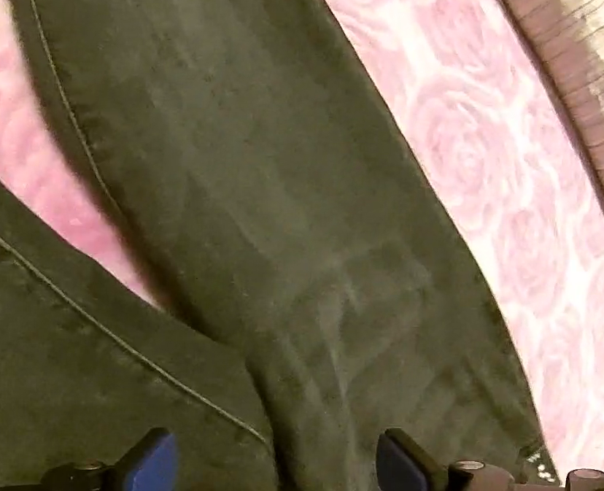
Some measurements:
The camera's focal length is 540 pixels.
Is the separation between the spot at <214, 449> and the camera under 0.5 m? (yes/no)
Yes.
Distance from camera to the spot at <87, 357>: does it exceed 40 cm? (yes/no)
No.
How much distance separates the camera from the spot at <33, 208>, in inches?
About 8.8 in.
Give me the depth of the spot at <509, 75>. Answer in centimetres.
About 51.6 cm.
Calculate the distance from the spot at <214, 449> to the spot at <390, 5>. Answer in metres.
About 0.366 m.
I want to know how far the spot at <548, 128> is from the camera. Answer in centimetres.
About 54.2 cm.
